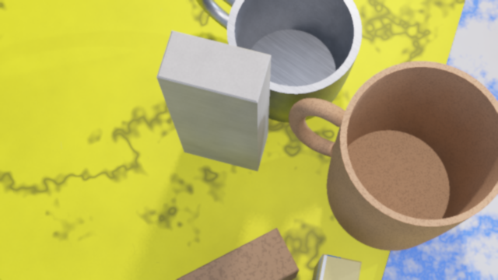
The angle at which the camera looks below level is 74 deg.
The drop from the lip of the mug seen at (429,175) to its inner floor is 11.1cm.
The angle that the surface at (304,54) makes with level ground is 0 deg.
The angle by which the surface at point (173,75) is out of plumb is 89 deg.
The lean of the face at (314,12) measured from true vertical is 4 deg.
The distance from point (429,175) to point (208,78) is 19.7cm.
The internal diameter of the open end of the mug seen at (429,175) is 8.2cm.
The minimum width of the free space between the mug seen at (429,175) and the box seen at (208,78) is 1.3cm.
